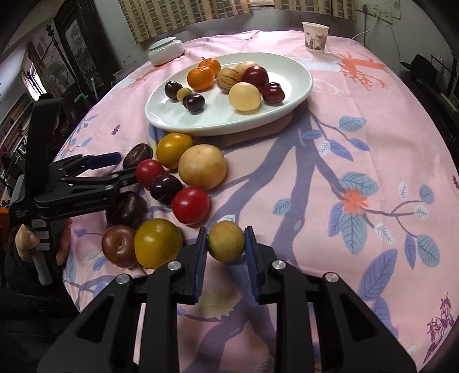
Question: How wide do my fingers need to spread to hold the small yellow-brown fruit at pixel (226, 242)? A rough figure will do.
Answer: 26 mm

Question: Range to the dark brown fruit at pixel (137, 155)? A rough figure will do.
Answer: Depth: 192 mm.

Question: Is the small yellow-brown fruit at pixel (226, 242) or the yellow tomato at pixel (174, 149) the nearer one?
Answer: That would be the small yellow-brown fruit.

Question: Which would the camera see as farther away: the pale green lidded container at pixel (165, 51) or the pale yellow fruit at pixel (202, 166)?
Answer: The pale green lidded container is the farther one.

